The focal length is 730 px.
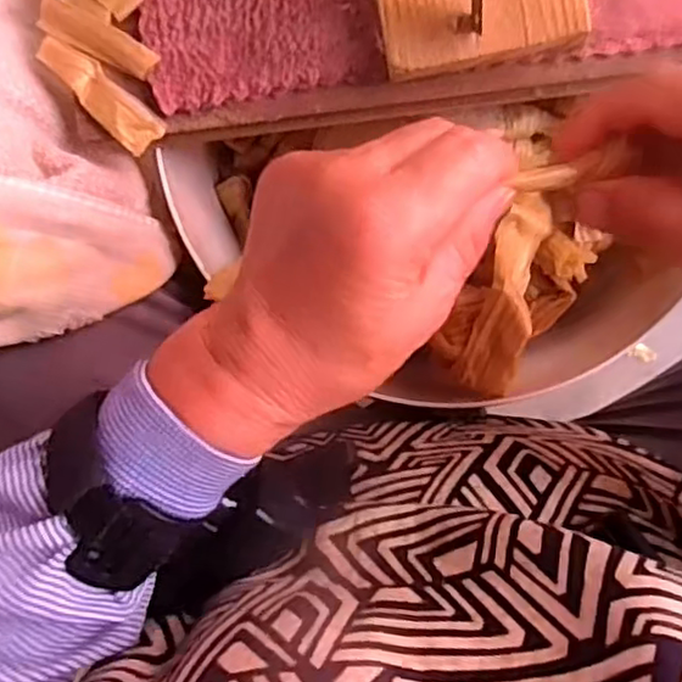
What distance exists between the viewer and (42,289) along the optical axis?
0.337m

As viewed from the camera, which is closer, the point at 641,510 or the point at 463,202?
the point at 463,202

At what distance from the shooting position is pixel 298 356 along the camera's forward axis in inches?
9.40

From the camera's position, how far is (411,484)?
0.326 metres

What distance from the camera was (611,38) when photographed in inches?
12.58

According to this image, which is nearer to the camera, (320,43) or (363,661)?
(363,661)

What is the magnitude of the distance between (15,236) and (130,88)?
0.285 feet

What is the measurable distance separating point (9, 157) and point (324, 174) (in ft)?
0.604

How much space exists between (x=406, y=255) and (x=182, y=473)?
0.342 ft

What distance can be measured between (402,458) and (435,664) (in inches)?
4.25

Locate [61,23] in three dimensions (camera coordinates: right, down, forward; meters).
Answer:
(-0.131, -0.149, 0.335)

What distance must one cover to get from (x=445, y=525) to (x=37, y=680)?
15.2 cm

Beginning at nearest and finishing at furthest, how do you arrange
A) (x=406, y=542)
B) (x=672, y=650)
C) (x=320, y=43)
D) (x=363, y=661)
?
(x=672, y=650) → (x=363, y=661) → (x=406, y=542) → (x=320, y=43)

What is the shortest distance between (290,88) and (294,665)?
24.0 centimetres

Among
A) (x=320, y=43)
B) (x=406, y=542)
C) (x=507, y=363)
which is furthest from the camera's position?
(x=507, y=363)

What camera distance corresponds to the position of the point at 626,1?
1.034 ft

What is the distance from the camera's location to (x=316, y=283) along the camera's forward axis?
23.1 centimetres

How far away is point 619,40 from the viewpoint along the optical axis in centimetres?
31.9

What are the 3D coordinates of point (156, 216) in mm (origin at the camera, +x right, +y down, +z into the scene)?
(-97, -67, 386)

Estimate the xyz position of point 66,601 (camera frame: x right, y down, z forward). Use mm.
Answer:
(-91, 86, 258)

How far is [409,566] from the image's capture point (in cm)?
28.5

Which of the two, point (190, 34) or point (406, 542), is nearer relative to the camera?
point (406, 542)

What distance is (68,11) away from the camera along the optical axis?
332 mm
